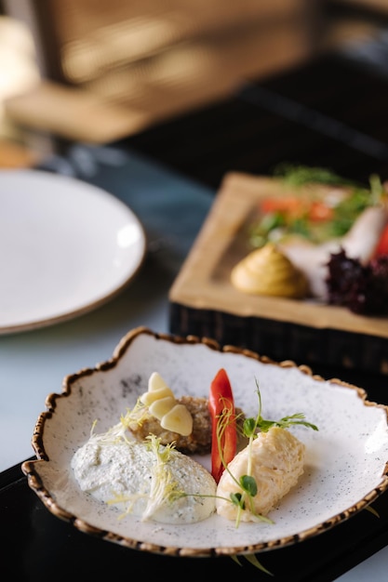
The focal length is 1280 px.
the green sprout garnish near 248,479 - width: 48 millimetres
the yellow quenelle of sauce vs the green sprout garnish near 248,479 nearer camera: the green sprout garnish
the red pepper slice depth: 671 millimetres
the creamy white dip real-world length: 73 millimetres
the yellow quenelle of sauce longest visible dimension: 48 millimetres
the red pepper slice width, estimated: 13 millimetres
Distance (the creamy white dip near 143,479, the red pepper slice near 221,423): 60 millimetres
